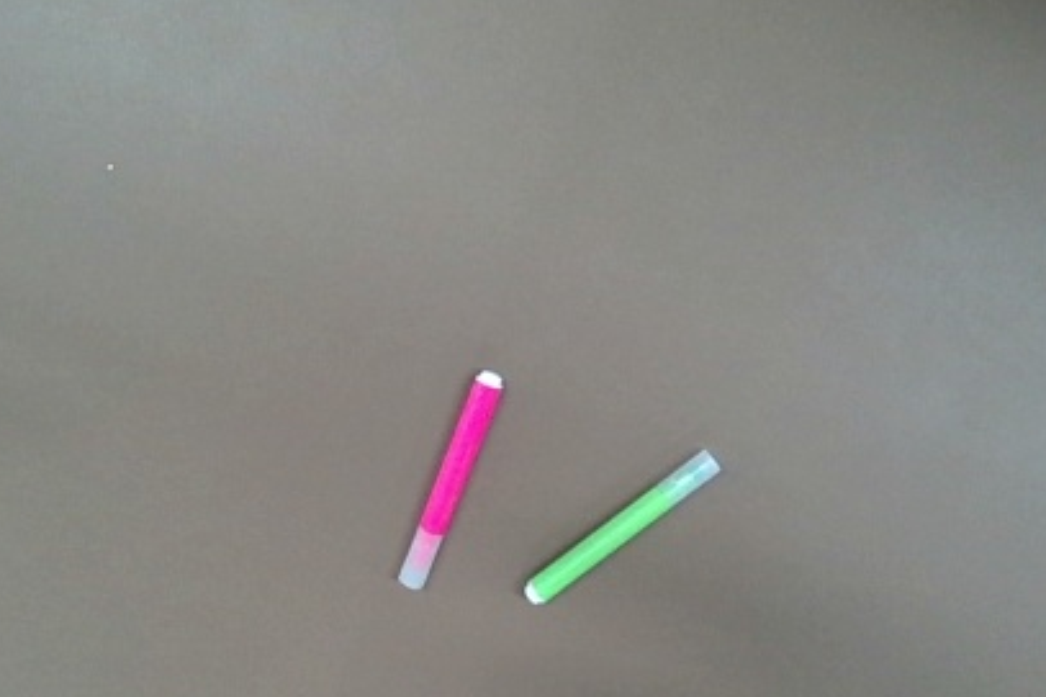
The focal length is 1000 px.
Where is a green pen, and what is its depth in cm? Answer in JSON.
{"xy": [700, 469], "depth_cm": 56.0}
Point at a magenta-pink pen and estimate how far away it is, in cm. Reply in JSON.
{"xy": [484, 399], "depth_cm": 55.1}
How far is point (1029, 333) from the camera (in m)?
0.547
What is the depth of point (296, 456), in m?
0.572
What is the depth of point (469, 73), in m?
0.522
